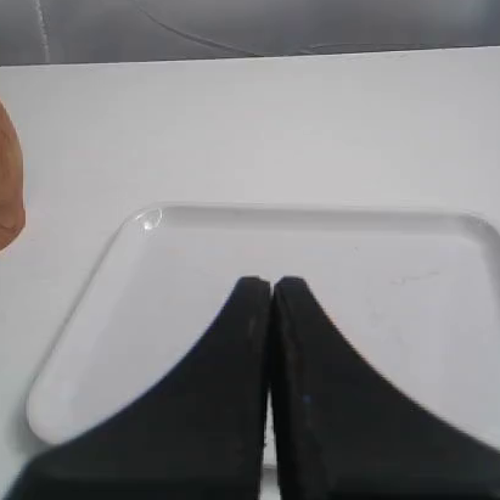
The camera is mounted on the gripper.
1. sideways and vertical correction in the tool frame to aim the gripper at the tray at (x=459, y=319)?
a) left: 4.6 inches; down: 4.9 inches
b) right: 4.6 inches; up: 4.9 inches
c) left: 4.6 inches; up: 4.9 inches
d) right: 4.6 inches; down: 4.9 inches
d
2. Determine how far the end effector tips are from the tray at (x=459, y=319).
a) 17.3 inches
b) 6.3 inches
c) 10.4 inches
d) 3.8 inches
c
